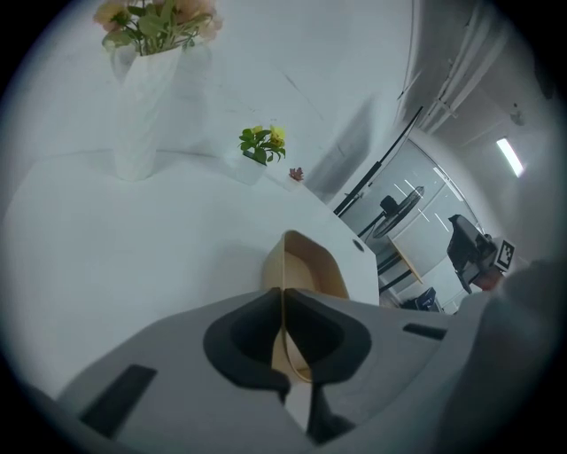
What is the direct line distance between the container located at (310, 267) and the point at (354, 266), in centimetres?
23.5 cm
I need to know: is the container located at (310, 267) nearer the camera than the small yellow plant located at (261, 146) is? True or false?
True.
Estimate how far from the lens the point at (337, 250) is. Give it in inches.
Around 14.7 in.
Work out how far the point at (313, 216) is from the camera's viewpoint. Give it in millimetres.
Around 446 mm.
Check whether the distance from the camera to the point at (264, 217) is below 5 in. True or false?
False.
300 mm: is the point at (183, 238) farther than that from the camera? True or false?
False.
